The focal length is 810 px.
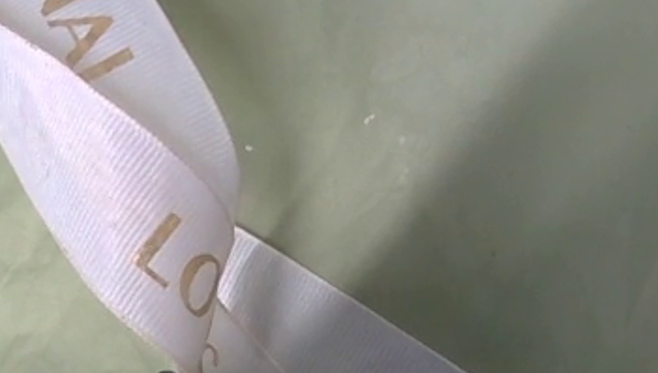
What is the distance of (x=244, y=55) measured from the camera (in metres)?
0.15

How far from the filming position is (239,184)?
0.15 m

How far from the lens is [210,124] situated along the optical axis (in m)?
0.14

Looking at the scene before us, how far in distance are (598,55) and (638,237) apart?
2.8 centimetres

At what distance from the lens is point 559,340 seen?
0.13 m

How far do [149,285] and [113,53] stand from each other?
0.137 ft

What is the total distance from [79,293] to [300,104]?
58mm

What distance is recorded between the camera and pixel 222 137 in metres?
0.14

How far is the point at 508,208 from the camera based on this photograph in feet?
0.44

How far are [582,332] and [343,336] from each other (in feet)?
0.12

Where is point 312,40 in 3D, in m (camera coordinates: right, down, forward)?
(-0.004, -0.025, 0.146)

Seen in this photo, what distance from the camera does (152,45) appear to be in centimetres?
14.1

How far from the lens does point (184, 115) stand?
137 mm

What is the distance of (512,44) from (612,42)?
0.01 metres

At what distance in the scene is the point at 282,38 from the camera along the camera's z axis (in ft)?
0.48

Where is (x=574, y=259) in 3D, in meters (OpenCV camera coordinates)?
(0.037, 0.012, 0.130)

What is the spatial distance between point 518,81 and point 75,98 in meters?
0.07

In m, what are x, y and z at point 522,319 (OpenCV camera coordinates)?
(0.030, 0.021, 0.132)
